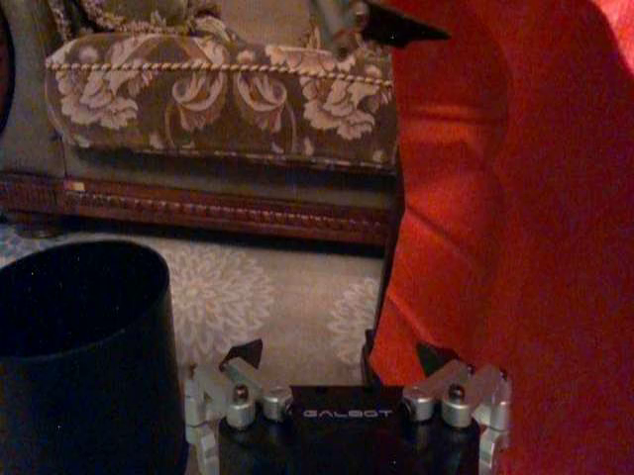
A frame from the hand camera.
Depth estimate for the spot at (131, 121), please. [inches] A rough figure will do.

32 inches from the camera.

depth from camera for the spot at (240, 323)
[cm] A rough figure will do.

82 centimetres, roughly.

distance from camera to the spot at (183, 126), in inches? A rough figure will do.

About 32 inches from the camera.

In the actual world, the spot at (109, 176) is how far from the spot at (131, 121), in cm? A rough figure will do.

Roughly 21 centimetres.

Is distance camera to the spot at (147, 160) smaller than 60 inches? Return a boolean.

true

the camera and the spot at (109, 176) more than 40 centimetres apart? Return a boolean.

true

